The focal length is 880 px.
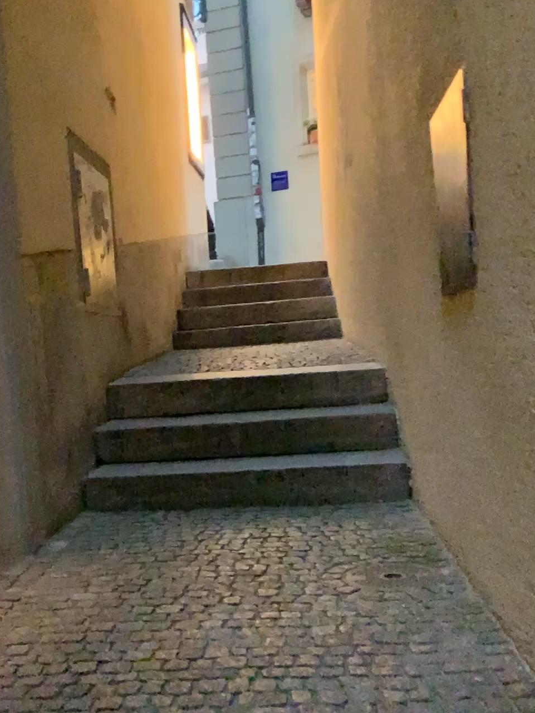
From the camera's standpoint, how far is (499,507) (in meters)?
2.09

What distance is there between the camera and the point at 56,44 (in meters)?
3.81

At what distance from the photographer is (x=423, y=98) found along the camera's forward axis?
9.18 feet

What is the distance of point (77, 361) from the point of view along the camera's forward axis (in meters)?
3.81

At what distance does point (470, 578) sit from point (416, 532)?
1.99 feet

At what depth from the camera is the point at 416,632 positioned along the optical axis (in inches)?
81.4

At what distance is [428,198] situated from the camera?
285 cm

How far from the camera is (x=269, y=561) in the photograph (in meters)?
2.76

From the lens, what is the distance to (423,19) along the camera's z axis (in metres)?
2.80

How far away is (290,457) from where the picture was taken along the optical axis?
153 inches

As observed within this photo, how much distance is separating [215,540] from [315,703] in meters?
1.39

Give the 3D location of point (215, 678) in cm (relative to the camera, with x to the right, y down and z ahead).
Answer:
(-11, 69, 184)

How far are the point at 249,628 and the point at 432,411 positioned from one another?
4.15ft

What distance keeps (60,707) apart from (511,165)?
4.59ft

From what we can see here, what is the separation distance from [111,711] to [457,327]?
4.82ft

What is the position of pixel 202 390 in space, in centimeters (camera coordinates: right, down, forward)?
(-33, 17, 447)

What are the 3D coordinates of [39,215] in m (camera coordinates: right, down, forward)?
(-0.89, -0.55, 3.45)
